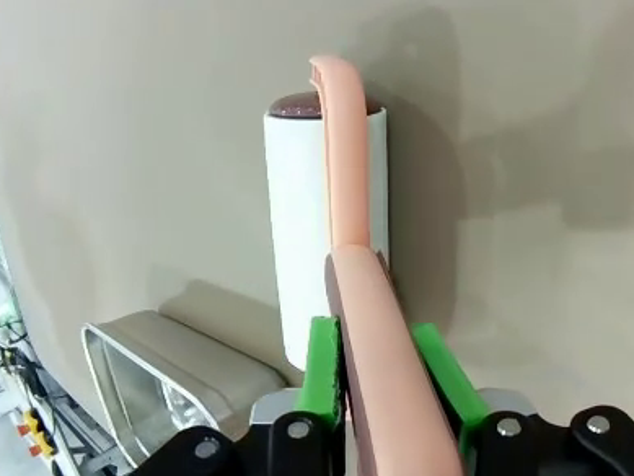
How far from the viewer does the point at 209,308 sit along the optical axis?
371 millimetres

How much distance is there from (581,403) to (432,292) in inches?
2.87

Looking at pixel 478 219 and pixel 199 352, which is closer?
pixel 478 219

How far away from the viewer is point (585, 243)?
0.178 metres

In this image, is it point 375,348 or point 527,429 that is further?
point 375,348

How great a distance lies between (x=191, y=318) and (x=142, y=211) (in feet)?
0.267

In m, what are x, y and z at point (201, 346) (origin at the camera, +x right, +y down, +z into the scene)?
(-0.071, 0.066, 0.355)

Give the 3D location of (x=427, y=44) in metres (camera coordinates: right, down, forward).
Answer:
(0.038, -0.068, 0.199)

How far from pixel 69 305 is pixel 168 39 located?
0.398 meters

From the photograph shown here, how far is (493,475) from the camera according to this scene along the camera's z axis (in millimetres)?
88

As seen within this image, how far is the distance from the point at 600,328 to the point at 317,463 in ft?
0.427

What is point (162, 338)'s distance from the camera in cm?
36.7

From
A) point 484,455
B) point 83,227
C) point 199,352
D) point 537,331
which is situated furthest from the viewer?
point 83,227

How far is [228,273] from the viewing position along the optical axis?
340mm

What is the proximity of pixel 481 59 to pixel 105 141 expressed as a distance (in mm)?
317

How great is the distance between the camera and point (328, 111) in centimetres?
16.8

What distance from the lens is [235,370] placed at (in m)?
0.326

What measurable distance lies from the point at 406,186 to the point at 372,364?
11.5 cm

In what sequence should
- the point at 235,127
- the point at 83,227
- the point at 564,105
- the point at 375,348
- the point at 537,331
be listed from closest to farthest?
1. the point at 375,348
2. the point at 564,105
3. the point at 537,331
4. the point at 235,127
5. the point at 83,227

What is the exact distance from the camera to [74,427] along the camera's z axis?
1.768m

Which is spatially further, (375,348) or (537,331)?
(537,331)

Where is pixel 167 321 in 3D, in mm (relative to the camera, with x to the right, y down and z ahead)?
(-103, 57, 394)

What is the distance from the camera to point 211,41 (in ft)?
0.954
